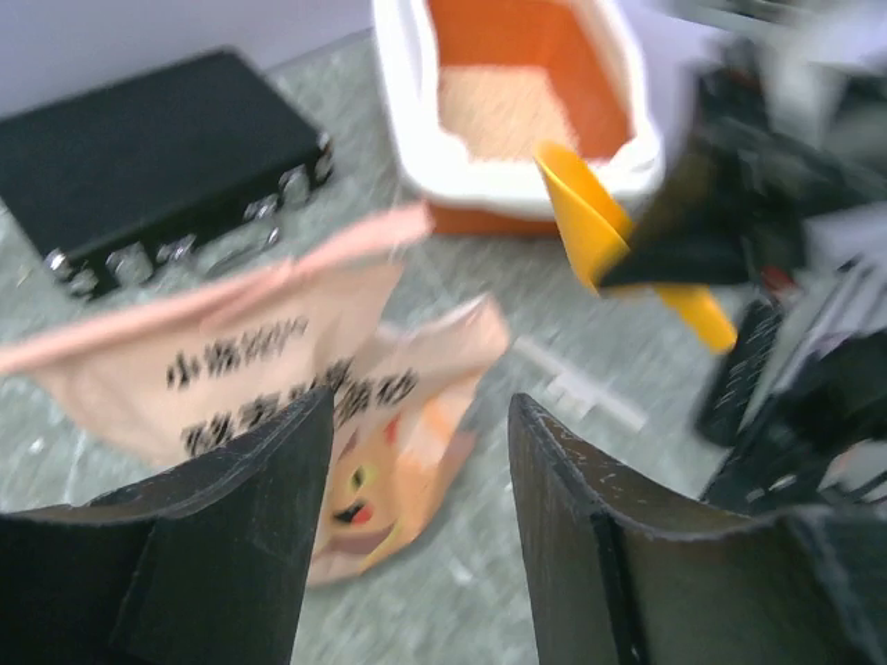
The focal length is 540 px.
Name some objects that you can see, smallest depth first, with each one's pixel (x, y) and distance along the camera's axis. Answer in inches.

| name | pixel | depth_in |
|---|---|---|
| brown paper bag | [171, 380] | 9.4 |
| black hard case | [155, 164] | 20.9 |
| white orange litter box | [592, 64] | 25.8 |

